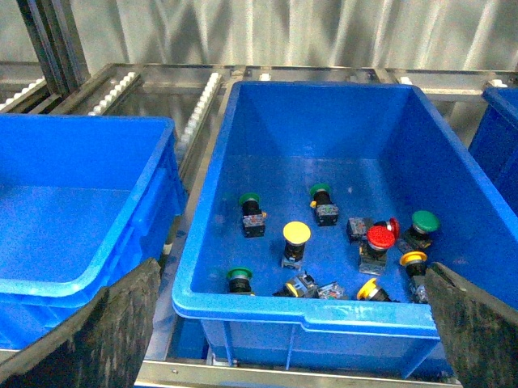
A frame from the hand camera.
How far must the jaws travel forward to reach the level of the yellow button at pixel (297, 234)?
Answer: around 29.8 centimetres
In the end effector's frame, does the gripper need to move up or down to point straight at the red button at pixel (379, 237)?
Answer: down
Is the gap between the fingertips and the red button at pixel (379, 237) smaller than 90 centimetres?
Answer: yep
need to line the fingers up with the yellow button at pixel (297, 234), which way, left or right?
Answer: right
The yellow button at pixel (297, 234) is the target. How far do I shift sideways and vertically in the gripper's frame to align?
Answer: right: 4.7 centimetres and down: 20.8 centimetres
